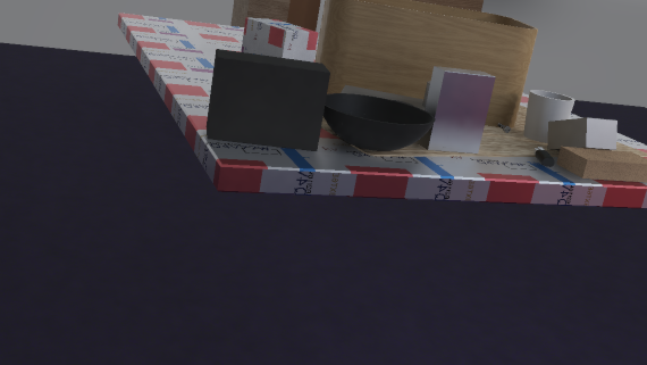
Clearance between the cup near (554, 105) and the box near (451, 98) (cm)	14.7
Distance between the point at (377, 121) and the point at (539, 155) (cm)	24.3
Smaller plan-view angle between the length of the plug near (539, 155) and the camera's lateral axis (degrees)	88
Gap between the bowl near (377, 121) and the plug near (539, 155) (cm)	14.9
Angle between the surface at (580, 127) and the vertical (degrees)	0
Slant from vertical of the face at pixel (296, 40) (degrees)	0
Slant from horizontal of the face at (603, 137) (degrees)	71
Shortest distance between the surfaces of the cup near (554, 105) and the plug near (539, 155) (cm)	8.3
